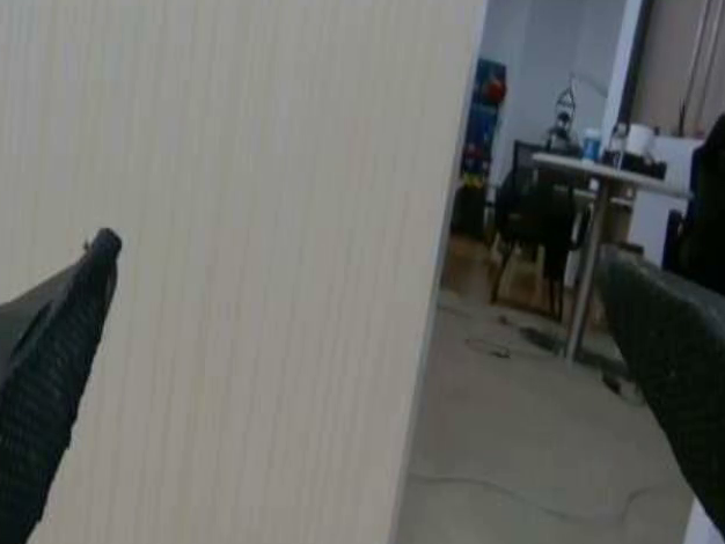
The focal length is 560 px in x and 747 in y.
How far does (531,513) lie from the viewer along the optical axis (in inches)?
56.60

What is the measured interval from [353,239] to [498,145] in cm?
417.9

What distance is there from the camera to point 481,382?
2.269 metres

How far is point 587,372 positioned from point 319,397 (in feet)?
7.792

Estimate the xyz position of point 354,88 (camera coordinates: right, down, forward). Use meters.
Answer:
(-0.012, -0.194, 0.803)

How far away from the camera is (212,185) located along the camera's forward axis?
78.3 cm

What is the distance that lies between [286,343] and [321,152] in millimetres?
215

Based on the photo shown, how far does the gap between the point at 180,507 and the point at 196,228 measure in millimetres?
317

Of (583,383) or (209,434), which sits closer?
(209,434)

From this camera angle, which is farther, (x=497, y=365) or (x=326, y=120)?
(x=497, y=365)

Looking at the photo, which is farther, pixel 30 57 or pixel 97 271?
pixel 30 57

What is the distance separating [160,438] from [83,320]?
0.773 metres

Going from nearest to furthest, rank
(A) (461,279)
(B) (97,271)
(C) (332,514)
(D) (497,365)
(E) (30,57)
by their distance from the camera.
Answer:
(B) (97,271) → (E) (30,57) → (C) (332,514) → (D) (497,365) → (A) (461,279)

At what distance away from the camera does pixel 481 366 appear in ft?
8.110

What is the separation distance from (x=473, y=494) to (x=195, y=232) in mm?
950

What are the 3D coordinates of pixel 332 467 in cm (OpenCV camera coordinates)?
(-4.6, 22.5, 86.8)

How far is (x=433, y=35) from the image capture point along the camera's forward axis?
81.3cm

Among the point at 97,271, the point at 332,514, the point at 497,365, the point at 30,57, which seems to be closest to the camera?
the point at 97,271

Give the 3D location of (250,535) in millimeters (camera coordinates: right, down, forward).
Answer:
(-172, 303, 855)

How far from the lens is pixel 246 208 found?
0.796 meters

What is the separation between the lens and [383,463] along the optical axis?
0.882 m

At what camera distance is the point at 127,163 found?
0.757m

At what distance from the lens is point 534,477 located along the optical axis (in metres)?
1.628
